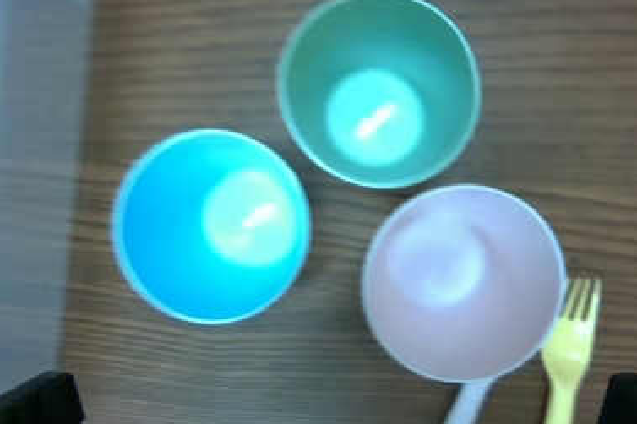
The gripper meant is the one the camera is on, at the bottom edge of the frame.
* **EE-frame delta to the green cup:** right 24 millimeters, up 15 millimeters and forward 222 millimeters
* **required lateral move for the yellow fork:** right
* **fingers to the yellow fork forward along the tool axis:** 154 millimeters
